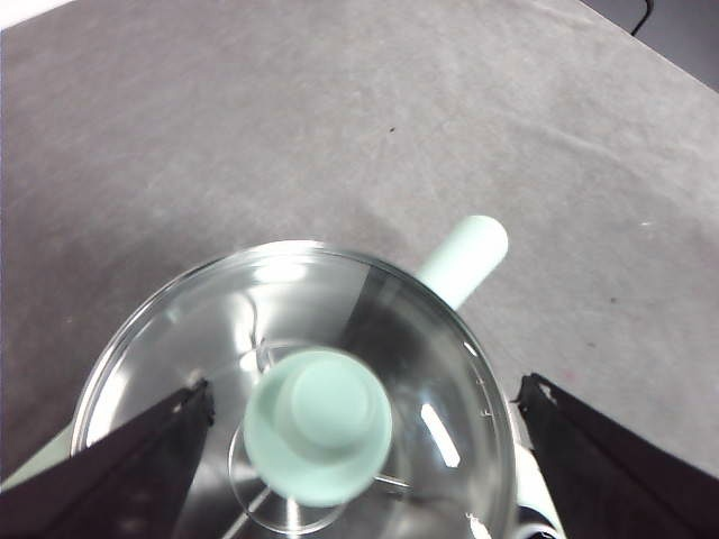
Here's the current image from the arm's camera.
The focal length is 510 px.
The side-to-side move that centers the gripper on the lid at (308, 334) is 2.7 centimetres to the left.
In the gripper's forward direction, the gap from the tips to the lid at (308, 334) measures 9.0 centimetres.
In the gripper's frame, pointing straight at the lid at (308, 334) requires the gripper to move down.
